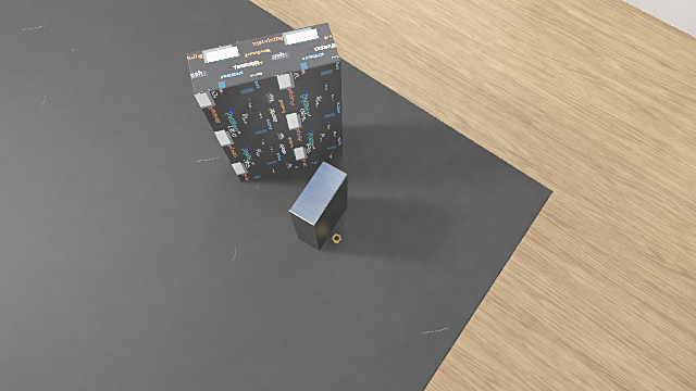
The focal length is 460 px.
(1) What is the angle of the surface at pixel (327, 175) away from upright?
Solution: 90 degrees
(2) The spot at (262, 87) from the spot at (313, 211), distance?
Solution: 13.0 centimeters
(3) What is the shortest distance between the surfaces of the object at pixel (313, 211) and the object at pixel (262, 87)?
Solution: 4.7 centimeters
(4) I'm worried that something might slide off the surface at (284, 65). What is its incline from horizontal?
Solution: 0 degrees
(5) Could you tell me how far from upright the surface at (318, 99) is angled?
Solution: 0 degrees
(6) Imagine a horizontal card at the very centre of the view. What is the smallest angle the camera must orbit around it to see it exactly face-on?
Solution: 22 degrees
